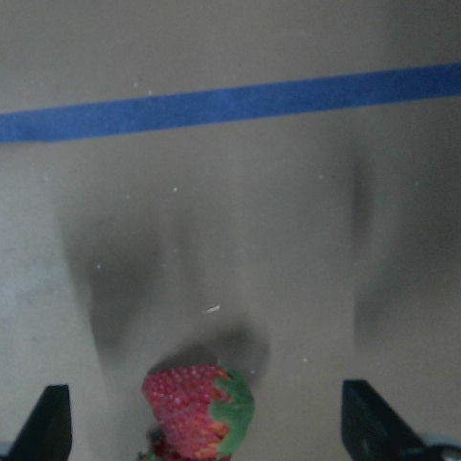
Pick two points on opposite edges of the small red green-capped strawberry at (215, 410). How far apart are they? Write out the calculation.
Physical size ≈ 3.2 cm
Edges: (157, 418), (253, 405)
Apparent size = √((253 - 157)² + (418 - 405)²) = 97 px
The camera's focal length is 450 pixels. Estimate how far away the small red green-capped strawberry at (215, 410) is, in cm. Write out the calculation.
Depth = focal length × physical size / apparent size = 450 × 3.2 / 97 = 14.8 cm
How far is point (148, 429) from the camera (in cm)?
17.7
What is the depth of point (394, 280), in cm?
16.3
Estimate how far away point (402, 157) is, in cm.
14.7
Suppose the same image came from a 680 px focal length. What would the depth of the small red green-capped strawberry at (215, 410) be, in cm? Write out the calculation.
Depth = focal length × physical size / apparent size = 680 × 3.2 / 97 = 22.4 cm
